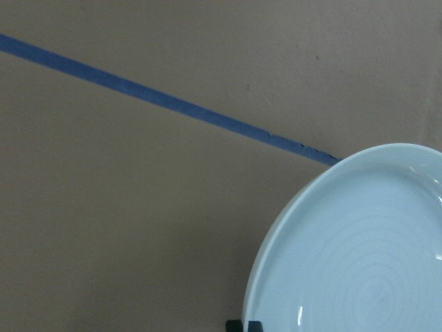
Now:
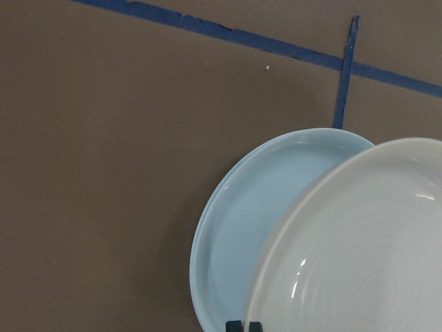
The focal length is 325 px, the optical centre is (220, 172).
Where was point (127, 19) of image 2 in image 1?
[271, 149]
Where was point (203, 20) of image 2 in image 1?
[321, 153]
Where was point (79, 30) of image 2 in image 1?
[239, 156]
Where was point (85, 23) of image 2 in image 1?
[243, 150]
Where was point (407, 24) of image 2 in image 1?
out of view
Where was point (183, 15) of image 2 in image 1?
[308, 149]
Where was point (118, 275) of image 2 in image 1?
out of view
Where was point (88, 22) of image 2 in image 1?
[245, 150]
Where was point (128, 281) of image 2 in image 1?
out of view
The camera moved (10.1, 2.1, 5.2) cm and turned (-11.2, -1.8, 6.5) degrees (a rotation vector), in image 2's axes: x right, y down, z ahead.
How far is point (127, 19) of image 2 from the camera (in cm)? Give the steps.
In image 1: (271, 149)
Lens distortion: small
Corrected for the turn = (271, 149) rotated by (11.2, 1.8, -6.5) degrees = (277, 77)
Disparity in x = 277 - 127 = 150 px
Pixels from centre = 277 - 220 = 57 px
Depth = (focal length * move right - pixels from centre * move ahead) / disparity = (325 * 10.1 - 57 * 5.2) / 150 = (3282.5 - 296.4) / 150 = 2986.1 / 150 = 19.9 cm
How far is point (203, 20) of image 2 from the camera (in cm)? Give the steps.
In image 1: (321, 153)
Lens distortion: small
Corrected for the turn = (321, 153) rotated by (11.2, 1.8, -6.5) degrees = (329, 75)
Disparity in x = 329 - 203 = 126 px
Pixels from centre = 329 - 220 = 109 px
Depth = (focal length * move right - pixels from centre * move ahead) / disparity = (325 * 10.1 - 109 * 5.2) / 126 = (3282.5 - 566.8) / 126 = 2715.7 / 126 = 21.6 cm
